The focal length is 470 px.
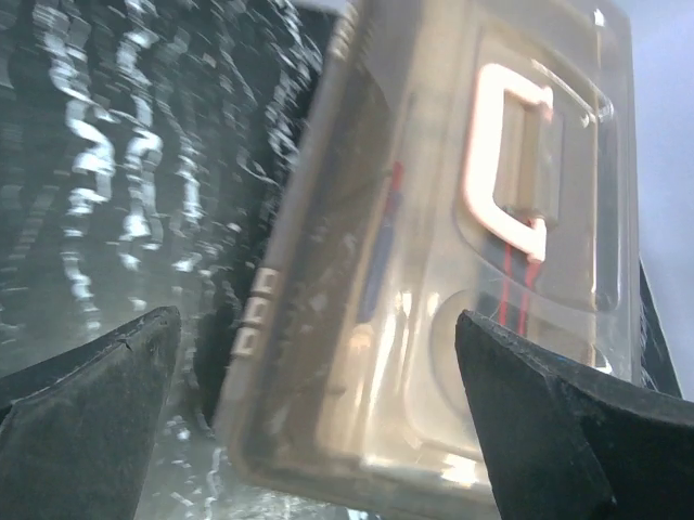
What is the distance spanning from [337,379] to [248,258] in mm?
224

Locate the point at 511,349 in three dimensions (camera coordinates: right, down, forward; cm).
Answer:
(3.8, 2.1, 11.0)

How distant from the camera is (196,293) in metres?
0.375

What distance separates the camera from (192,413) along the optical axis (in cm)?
35.0

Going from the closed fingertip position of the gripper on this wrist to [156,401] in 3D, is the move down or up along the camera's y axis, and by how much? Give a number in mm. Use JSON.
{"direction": "down", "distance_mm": 21}

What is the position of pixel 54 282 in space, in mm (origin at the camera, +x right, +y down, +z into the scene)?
(-212, 16, 327)

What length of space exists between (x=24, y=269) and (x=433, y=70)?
304mm

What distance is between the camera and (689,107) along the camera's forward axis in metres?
0.689

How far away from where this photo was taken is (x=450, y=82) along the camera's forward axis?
26.8cm

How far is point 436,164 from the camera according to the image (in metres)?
0.246

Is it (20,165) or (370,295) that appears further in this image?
(20,165)

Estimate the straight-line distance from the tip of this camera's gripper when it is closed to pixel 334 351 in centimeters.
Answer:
6.6

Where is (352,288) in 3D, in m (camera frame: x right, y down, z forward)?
(0.003, 0.013, 0.221)

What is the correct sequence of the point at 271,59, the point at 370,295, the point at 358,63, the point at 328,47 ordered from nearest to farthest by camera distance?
1. the point at 370,295
2. the point at 358,63
3. the point at 271,59
4. the point at 328,47

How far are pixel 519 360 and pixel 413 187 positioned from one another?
143 millimetres

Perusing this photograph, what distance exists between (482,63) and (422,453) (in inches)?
8.83

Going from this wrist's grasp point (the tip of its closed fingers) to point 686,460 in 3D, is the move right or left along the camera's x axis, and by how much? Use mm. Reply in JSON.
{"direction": "right", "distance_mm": 51}

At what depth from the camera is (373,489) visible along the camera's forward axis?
0.197 m

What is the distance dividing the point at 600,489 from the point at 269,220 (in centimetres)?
37.3

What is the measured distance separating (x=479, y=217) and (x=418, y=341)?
0.272ft

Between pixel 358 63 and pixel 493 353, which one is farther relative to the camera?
pixel 358 63

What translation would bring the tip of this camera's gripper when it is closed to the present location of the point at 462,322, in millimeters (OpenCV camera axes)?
(46, 0, -1)

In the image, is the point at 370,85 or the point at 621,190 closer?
the point at 370,85

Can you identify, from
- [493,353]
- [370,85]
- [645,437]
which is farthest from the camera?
[370,85]

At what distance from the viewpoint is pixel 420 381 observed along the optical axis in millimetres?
196

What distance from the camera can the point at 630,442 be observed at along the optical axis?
68 mm

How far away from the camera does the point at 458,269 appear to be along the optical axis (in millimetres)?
232
